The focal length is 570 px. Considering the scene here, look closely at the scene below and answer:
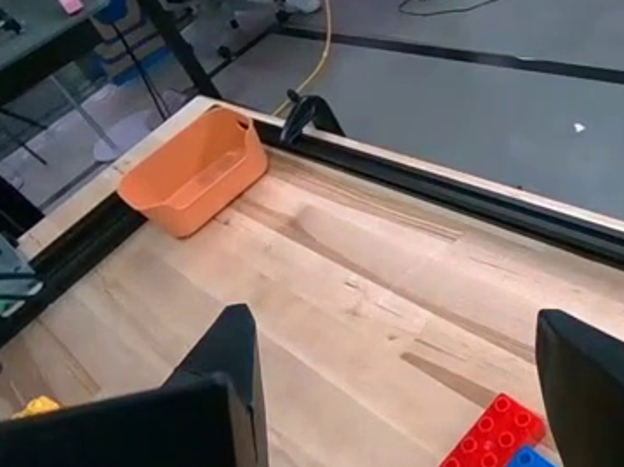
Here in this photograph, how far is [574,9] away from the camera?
7.385 ft

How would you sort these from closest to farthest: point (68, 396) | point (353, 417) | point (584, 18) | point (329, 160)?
point (353, 417)
point (68, 396)
point (329, 160)
point (584, 18)

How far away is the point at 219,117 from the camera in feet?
2.31

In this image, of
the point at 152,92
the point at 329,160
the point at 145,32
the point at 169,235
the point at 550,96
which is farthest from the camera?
the point at 145,32

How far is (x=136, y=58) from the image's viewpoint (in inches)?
137.12

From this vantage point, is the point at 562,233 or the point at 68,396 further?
the point at 68,396

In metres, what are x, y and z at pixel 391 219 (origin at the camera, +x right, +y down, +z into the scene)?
(0.076, -0.013, 0.525)

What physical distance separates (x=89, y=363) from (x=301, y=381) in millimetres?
239

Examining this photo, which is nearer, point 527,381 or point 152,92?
point 527,381

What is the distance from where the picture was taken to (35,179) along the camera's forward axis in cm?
323.4

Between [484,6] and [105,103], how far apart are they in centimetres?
229.6

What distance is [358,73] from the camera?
263.3cm

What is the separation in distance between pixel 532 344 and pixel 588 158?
4.856ft

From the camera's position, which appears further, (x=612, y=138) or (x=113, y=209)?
(x=612, y=138)

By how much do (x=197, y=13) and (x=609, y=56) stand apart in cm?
244.9

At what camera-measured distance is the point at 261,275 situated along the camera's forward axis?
552mm

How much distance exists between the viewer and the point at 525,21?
2344 mm

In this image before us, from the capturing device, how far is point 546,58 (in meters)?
2.10

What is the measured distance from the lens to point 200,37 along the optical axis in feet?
11.91

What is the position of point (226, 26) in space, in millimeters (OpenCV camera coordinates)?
(-509, -1281, 3637)

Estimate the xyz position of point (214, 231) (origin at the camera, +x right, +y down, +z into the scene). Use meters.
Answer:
(-0.101, -0.002, 0.636)

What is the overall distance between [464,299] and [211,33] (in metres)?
3.53

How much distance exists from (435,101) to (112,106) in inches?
83.08
